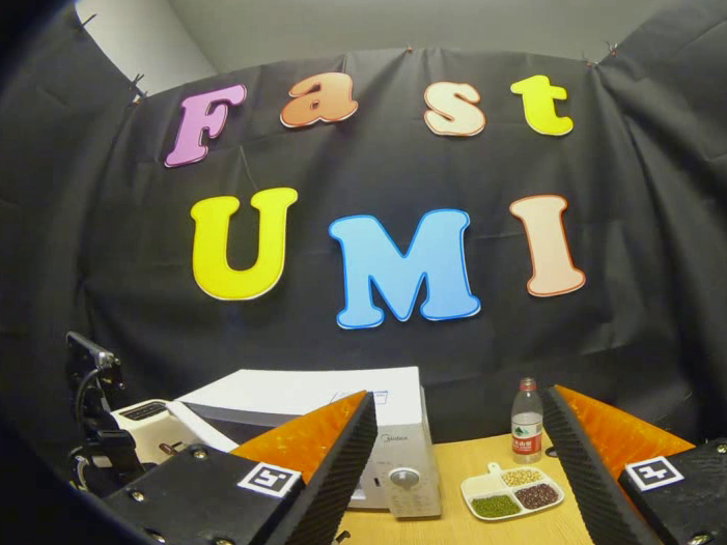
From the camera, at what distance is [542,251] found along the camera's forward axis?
2.449ft

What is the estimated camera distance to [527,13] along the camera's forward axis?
115.1 centimetres

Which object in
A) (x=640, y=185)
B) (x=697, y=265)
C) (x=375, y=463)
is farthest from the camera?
(x=640, y=185)

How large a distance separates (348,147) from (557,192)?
0.59 m

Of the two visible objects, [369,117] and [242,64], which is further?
[242,64]

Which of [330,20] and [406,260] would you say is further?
[330,20]

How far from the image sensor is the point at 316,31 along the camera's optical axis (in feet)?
5.52

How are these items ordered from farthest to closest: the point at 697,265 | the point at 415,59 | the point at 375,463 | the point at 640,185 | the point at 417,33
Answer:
the point at 417,33 → the point at 415,59 → the point at 640,185 → the point at 697,265 → the point at 375,463

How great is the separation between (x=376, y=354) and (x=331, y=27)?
2.26 meters

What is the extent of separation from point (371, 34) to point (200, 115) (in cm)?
143.8

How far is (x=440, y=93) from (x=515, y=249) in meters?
0.58

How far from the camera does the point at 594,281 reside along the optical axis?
2.329 ft

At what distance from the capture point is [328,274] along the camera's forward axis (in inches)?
31.46

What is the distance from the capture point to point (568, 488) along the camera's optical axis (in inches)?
14.56

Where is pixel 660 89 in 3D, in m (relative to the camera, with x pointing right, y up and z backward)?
(0.788, 0.601, -0.512)

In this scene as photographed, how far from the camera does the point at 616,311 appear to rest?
0.68 m

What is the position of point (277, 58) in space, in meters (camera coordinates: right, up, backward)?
(-0.689, 1.534, -1.723)

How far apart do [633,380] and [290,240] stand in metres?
0.99

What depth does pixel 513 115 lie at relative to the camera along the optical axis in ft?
2.67

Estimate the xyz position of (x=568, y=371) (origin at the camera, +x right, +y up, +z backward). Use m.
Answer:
(0.499, -0.299, -0.689)

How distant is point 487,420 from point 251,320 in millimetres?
640

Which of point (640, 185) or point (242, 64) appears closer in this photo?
point (640, 185)

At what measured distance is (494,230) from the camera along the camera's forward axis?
0.77m
